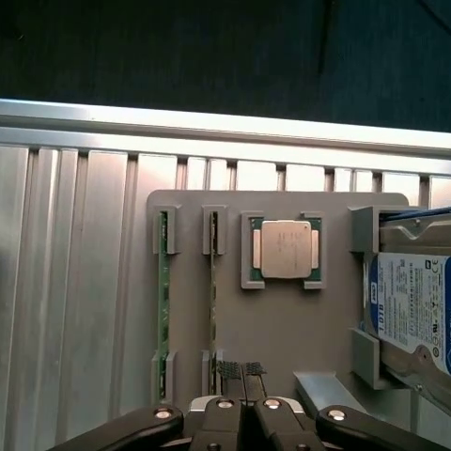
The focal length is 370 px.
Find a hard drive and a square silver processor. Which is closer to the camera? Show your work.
Hard drive: pixel (443, 276), depth ≈ 18.7 cm
Square silver processor: pixel (285, 251), depth ≈ 27.6 cm
Comparison: 18.7 < 27.6
Closer: hard drive
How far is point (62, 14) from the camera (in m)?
1.159
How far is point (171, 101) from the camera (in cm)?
115.1
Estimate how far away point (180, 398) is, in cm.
28.1
